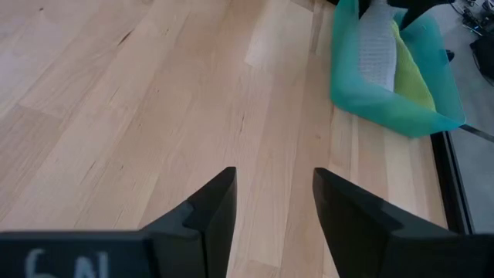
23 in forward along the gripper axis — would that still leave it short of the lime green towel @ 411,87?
No.

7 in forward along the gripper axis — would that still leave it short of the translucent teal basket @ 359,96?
Yes.

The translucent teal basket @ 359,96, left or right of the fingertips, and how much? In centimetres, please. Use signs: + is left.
-15.0

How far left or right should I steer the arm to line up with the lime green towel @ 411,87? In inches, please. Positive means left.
-9.9

